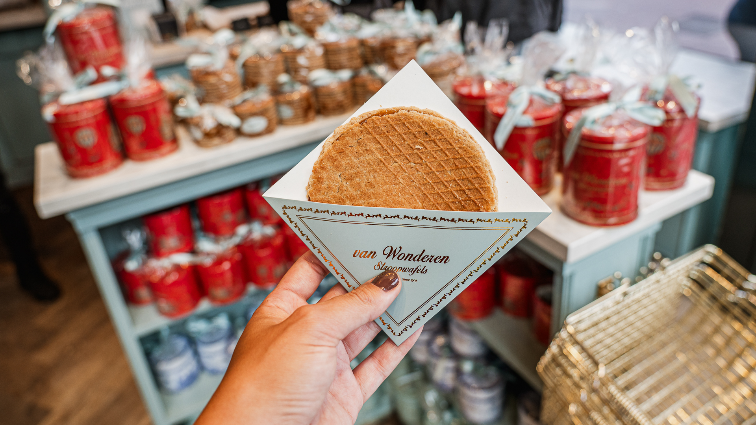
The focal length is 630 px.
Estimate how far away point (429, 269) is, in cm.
62.0
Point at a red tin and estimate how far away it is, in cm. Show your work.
Pixel: (605, 170)
Edges: (593, 224), (619, 111)
Size in pixels = sqrt((619 - 593)^2 + (224 - 111)^2) = 116 px
Real size ≈ 14.0 cm
Depth = focal length * real size / size in pixels = 630 * 14.0 / 116 = 76.0 cm
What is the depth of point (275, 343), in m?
0.571
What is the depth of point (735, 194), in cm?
103.9
